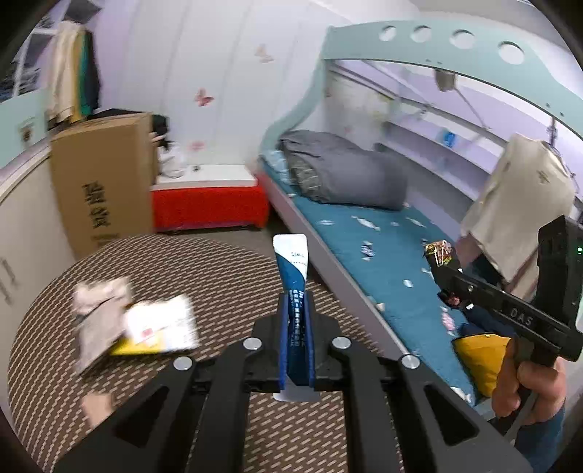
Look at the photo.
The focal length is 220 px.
Is the brown woven mat at (204, 269) less than 200 mm from the camera?
no
I'd like the distance from the camera to the teal sheet at (383, 262). (in millimeters) Tell me briefly.
Depth: 963 mm.
Give me the depth of the grey duvet at (339, 171). (in millimeters) Tell me briefly.
The depth is 1237 mm.
How far away from the viewer does the spot at (163, 134) sit? (in millimeters) Tell me briefly.
Maybe 1092 mm.
camera distance: the wrapper at (439, 252) less than the spot at (288, 396)?
no
Give me the range from the camera to the red storage box at (208, 207). (in millimeters) Tell me briefly.
1325 mm or so.
